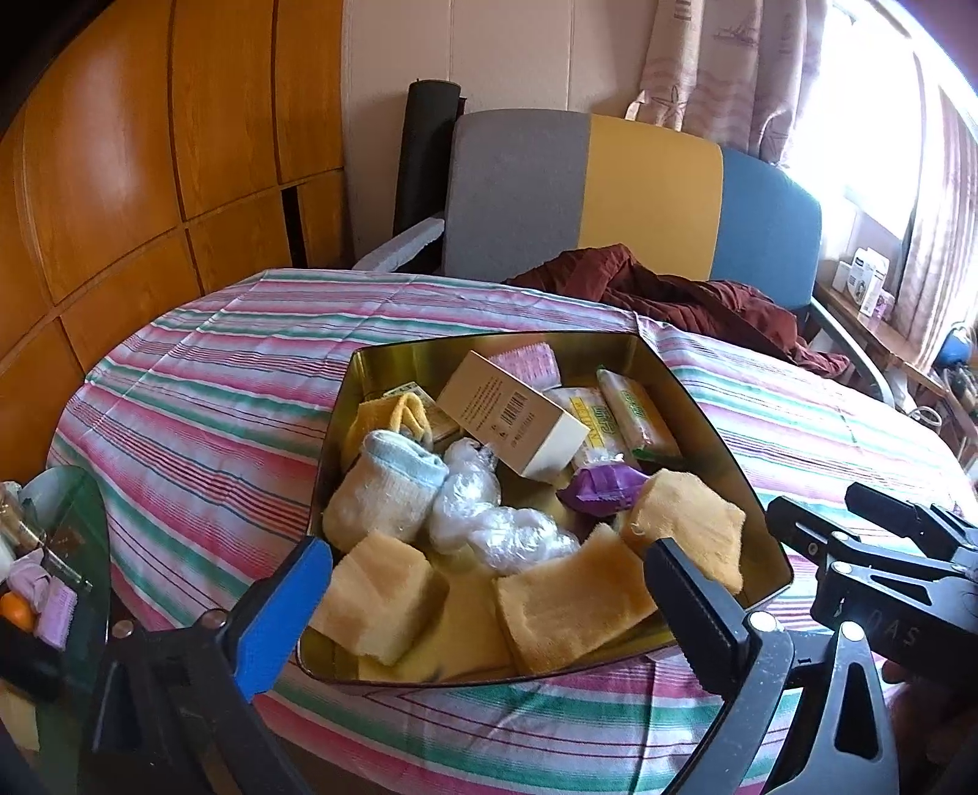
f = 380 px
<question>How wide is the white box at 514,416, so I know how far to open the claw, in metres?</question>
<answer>0.047 m.</answer>
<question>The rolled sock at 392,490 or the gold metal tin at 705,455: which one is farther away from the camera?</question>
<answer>The gold metal tin.</answer>
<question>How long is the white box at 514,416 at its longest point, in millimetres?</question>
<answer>107 mm.</answer>
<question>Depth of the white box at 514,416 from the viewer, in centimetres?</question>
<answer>24.4 cm.</answer>
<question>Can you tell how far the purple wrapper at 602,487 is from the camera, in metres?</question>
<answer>0.215 m.</answer>
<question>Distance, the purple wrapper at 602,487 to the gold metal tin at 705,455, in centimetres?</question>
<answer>10.6 cm.</answer>
